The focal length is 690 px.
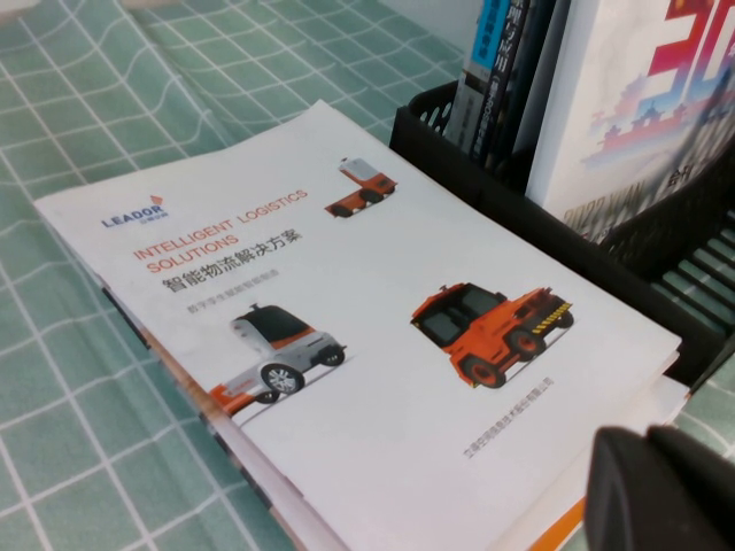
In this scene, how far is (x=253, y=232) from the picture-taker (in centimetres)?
41.5

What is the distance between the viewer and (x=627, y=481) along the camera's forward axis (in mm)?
93

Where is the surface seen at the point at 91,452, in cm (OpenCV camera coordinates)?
(-14.1, 8.9, 36.9)

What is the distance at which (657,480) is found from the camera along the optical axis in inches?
3.65

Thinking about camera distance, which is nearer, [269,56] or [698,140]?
[698,140]

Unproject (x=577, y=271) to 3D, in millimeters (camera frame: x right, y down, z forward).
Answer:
(131, -7, 416)

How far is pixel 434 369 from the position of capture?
0.360 m

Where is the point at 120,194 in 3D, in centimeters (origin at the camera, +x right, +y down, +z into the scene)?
(-14.2, -5.3, 41.4)

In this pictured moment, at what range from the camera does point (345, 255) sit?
414 mm

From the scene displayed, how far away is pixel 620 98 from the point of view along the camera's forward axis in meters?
0.412

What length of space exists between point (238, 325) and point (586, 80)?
0.230 metres

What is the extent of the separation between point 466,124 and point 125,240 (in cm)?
24.9

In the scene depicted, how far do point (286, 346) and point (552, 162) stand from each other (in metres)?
0.193

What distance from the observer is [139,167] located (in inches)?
21.94

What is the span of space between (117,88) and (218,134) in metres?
0.116

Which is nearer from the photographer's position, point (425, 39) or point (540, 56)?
point (540, 56)

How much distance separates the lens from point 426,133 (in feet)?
1.567

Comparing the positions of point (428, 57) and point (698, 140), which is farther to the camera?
point (428, 57)

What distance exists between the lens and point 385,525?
0.296m

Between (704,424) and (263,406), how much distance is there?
0.871 feet

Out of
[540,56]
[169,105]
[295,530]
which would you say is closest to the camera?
[295,530]

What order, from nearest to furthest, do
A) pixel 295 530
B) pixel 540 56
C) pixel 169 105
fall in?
pixel 295 530 < pixel 540 56 < pixel 169 105

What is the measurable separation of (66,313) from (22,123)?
0.229 metres
